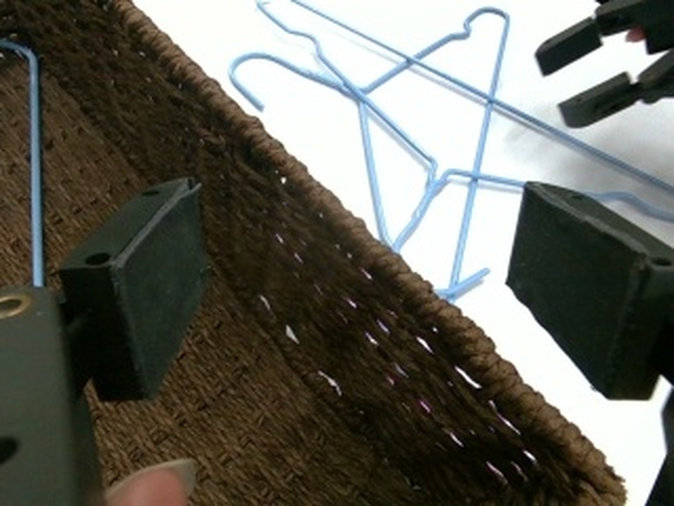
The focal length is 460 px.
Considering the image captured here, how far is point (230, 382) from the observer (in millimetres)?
214

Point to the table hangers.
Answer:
(491, 102)

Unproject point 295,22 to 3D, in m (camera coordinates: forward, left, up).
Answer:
(0.380, 0.034, 0.194)

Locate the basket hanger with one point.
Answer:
(34, 159)

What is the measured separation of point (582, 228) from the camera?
9.0cm

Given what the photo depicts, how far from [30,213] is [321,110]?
7.70 inches

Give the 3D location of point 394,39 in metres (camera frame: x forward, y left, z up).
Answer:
(0.396, -0.050, 0.187)

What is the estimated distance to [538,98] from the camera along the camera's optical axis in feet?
1.298

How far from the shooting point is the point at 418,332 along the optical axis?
0.136 metres

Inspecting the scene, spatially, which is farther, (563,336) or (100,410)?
(100,410)

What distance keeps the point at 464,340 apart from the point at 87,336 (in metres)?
0.091

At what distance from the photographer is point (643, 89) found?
267 millimetres

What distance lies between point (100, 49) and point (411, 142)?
0.206m

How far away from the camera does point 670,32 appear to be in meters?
0.282

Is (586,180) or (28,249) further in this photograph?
(586,180)

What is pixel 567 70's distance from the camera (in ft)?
1.401

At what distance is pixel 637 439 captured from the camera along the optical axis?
25.0 centimetres

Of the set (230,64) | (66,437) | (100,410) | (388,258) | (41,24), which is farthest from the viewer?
(230,64)

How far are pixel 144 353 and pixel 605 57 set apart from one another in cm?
52.1
